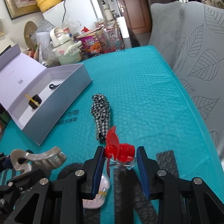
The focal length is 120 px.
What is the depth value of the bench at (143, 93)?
23.1 cm.
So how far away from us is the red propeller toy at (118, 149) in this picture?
11.1 cm.
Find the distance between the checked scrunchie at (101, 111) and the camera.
20.7 cm.
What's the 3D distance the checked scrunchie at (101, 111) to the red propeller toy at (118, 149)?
10.5 cm.
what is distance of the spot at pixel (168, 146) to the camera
14.7 cm.
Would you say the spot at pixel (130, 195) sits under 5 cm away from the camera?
No.
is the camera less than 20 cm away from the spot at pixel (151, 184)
Yes.
